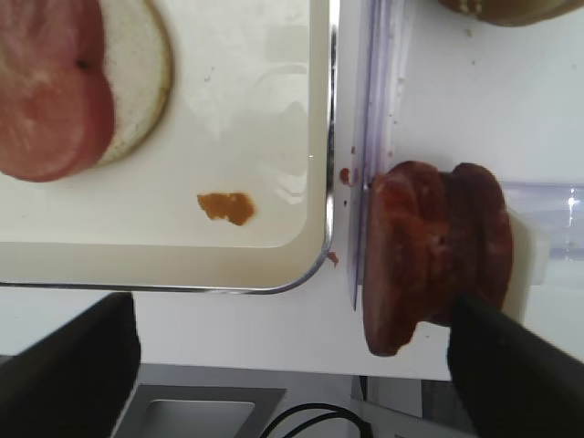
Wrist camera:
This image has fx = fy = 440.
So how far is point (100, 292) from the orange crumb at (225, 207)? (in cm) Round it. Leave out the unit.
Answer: 8
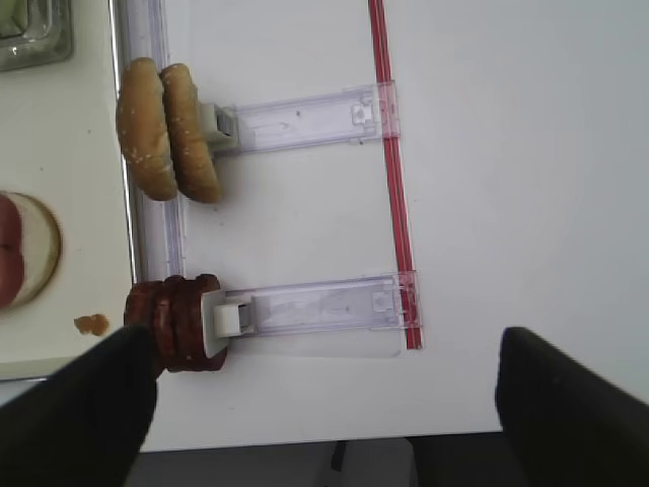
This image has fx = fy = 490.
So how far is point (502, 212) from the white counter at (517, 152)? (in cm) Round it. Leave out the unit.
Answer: 4
